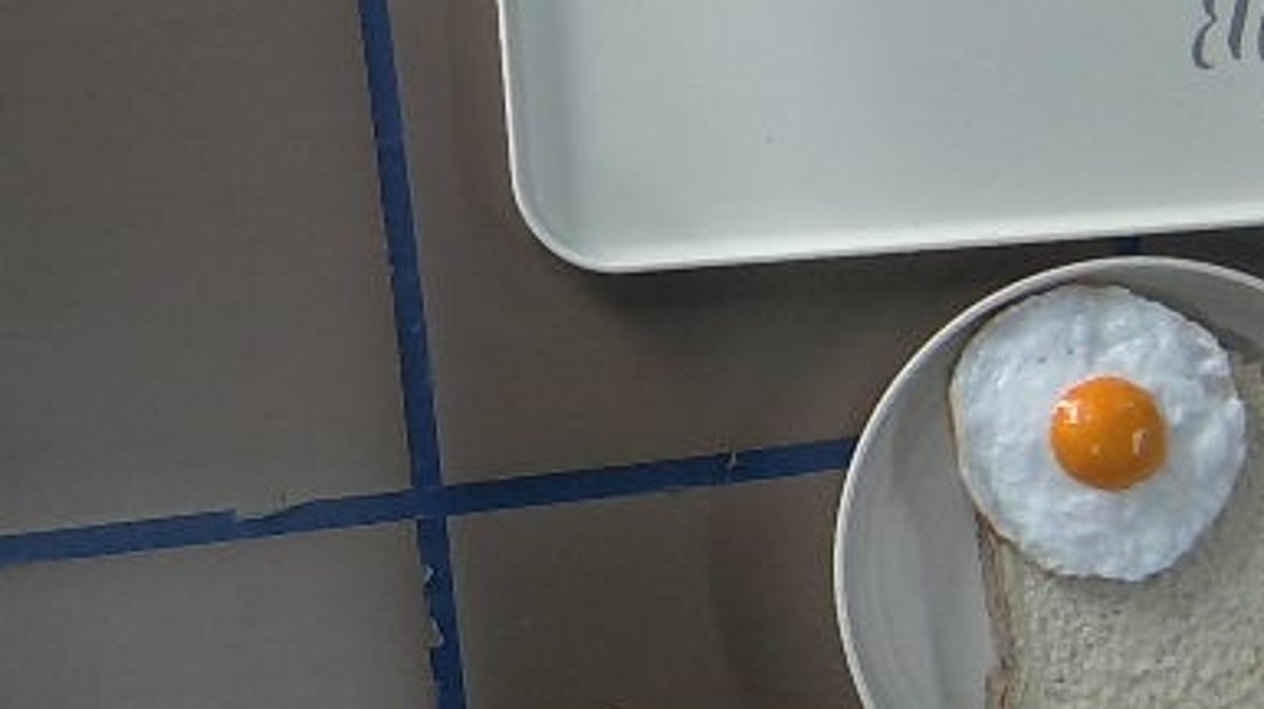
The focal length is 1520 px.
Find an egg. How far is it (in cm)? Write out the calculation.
Pixel: (1098, 418)
Endpoints: (1096, 287), (1096, 576)
Size in the image = 576 − 287 = 289 px
Actual size ≈ 9.0 cm
Depth = focal length × actual size / size in the image = 1520 × 9.0 / 289 = 47.3 cm
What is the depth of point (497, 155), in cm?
51.2
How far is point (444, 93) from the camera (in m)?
0.52
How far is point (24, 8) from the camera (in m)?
0.52
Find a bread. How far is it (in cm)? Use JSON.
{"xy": [1199, 664], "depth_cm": 47.4}
